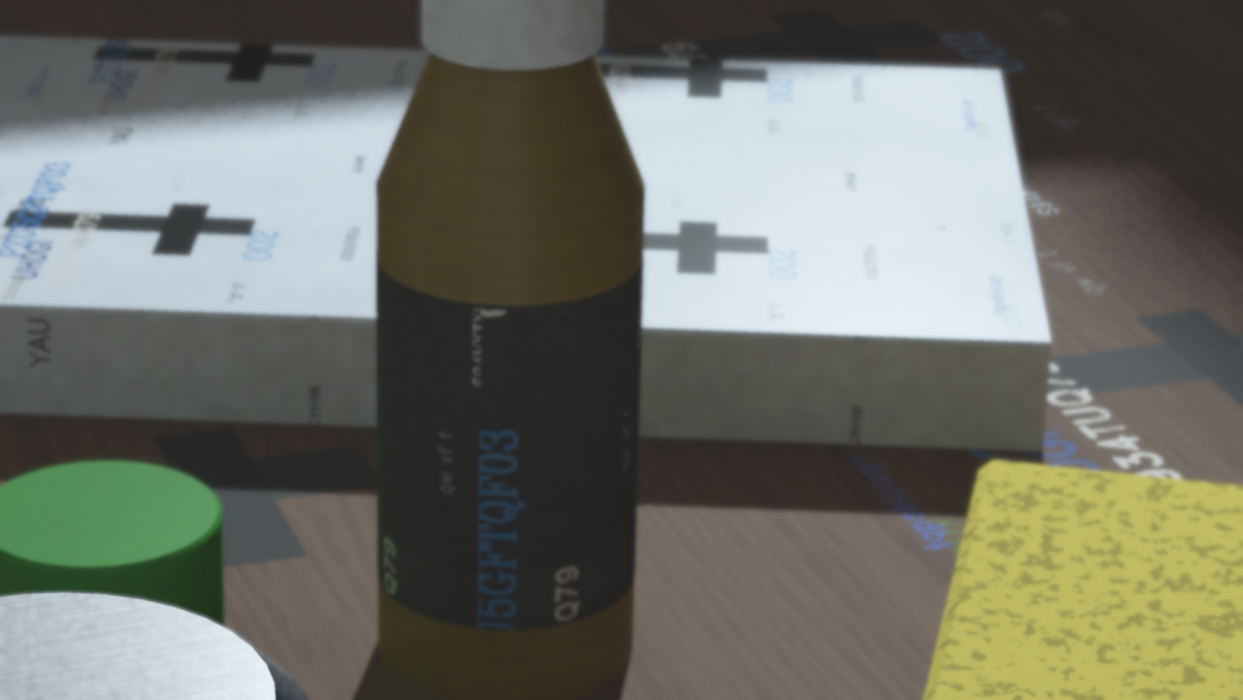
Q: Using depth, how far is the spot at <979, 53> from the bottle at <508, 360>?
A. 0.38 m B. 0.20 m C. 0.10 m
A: A.
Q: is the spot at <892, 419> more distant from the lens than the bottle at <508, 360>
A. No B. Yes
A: B.
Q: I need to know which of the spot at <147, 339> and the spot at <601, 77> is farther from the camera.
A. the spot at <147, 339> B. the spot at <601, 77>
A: A.
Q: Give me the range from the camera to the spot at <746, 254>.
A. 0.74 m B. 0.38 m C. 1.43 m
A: A.
